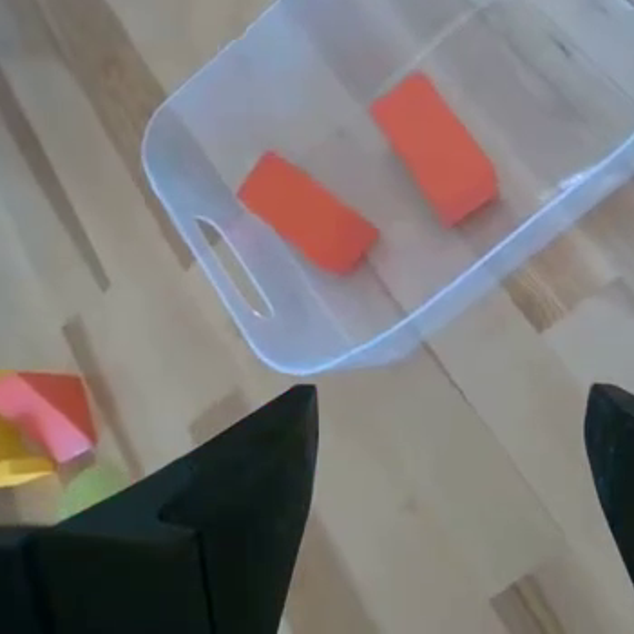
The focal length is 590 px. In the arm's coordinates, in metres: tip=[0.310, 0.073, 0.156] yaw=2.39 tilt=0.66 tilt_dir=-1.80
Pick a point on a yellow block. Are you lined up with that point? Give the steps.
Yellow block: at (2, 464)
Spot straight below the gripper: (556, 426)
Error right in the picture ≈ -0.285 m
Error up in the picture ≈ -0.021 m
Picture right, in the arm's axes = (cos(yaw), sin(yaw)) = (cos(2.39), sin(2.39)) = (-0.731, 0.683)
Picture up, in the arm's axes = (-sin(yaw), cos(yaw)) = (-0.683, -0.731)
Move = error right × picture right + error up × picture up = -0.285 × (-0.731, 0.683) + (-0.021) × (-0.683, -0.731) = (0.223, -0.179) m
Target = tip + move = (0.310, 0.073) + (0.223, -0.179) = (0.533, -0.106) m
Length of the move = √(0.223² + (-0.179)²) = 0.286 m
Lined up (within 0.02 m)? 0.286 ≥ 0.02, so no
